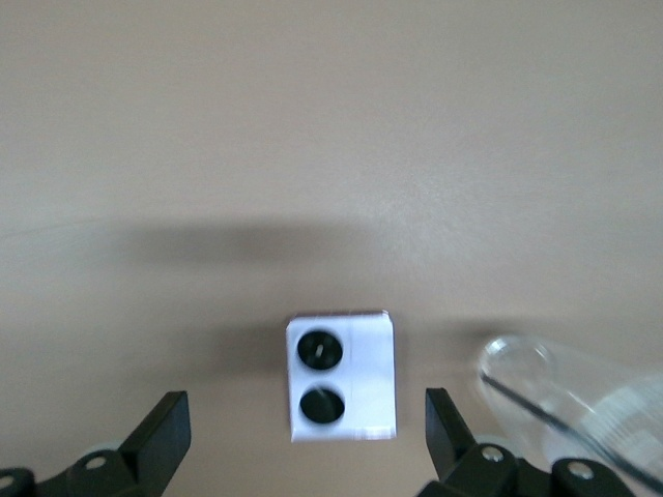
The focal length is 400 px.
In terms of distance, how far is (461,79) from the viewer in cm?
28.1

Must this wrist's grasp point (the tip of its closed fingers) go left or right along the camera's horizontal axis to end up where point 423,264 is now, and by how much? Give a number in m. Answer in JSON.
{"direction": "right", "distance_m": 0.075}

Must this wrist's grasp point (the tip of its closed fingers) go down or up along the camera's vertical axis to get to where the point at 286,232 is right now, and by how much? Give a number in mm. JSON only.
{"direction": "up", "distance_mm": 72}

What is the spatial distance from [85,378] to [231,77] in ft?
0.800

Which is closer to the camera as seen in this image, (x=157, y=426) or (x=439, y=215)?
(x=157, y=426)

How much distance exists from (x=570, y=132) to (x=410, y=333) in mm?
183

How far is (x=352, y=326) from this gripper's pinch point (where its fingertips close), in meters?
0.110

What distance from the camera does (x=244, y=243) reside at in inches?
11.32

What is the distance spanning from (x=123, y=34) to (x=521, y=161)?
0.296m

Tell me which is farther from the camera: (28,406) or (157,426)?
(28,406)

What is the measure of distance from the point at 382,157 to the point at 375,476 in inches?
9.20

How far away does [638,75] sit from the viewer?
11.03 inches

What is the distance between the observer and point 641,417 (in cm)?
29.0

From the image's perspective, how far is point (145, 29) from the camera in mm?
281

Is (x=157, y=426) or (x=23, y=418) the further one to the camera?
(x=23, y=418)

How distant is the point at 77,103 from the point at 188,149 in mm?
86

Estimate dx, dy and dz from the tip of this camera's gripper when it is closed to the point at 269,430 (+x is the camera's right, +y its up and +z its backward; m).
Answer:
(-0.036, -0.073, -0.130)

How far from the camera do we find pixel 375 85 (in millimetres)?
282

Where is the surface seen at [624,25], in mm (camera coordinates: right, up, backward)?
(203, 157, -279)

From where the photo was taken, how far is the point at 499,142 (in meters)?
0.283

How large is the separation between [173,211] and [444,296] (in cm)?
20.4

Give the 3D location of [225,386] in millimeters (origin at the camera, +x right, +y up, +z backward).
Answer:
(-80, -100, -293)

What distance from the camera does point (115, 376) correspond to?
11.52 inches

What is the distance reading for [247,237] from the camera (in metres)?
0.287

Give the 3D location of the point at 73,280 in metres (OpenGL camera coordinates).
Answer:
(-0.190, -0.022, -0.289)
